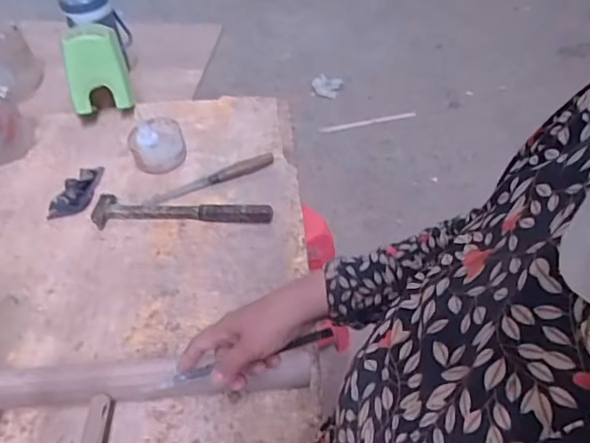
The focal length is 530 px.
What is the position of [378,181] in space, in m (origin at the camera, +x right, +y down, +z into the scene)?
(0.336, -0.163, 2.109)

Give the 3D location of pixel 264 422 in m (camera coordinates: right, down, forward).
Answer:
(-0.034, 0.227, 0.600)

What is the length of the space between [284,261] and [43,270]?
1.127 feet

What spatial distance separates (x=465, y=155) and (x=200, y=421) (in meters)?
1.853

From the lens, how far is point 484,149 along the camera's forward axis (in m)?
2.191

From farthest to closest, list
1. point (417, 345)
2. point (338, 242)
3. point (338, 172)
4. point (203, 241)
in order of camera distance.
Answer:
point (338, 172) > point (338, 242) > point (203, 241) > point (417, 345)

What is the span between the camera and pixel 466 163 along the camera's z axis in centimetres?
213.7

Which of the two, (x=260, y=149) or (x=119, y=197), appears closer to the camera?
(x=119, y=197)

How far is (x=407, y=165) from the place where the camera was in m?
2.179

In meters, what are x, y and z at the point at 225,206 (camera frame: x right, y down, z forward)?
(-0.105, -0.022, 0.811)

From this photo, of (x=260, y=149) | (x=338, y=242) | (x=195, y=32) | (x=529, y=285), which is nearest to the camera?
(x=529, y=285)

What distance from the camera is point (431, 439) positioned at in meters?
0.230

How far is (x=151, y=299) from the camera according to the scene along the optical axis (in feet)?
2.398

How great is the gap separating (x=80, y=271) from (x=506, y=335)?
0.683m

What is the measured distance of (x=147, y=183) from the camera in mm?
898

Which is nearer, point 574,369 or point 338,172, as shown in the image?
point 574,369

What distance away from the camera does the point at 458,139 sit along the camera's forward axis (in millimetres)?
2254

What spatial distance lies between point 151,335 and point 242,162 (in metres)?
0.335

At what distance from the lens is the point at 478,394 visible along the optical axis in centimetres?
21.5

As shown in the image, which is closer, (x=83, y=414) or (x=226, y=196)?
(x=83, y=414)

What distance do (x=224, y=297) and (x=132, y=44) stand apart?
879 mm

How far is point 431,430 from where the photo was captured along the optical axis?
0.233m

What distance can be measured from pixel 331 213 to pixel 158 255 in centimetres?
115.9
